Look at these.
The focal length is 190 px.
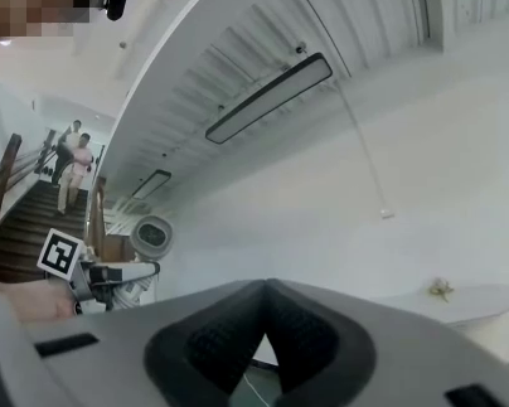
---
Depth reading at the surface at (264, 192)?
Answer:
Approx. 2.00 metres
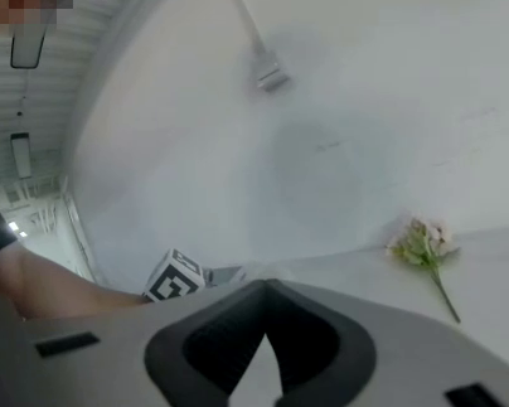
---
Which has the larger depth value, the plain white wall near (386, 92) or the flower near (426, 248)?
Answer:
The plain white wall
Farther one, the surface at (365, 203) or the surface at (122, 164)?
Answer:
The surface at (122, 164)
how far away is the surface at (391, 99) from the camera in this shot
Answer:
Approx. 0.37 metres
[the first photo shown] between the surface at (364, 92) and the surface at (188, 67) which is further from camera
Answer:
The surface at (364, 92)
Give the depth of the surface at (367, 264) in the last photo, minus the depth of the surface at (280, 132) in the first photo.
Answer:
-1.55 metres
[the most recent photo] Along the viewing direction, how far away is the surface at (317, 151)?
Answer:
Approx. 0.50 metres
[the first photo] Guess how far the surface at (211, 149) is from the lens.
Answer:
Approx. 2.56 metres
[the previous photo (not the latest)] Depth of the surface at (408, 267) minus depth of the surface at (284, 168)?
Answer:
Approx. -0.84 metres
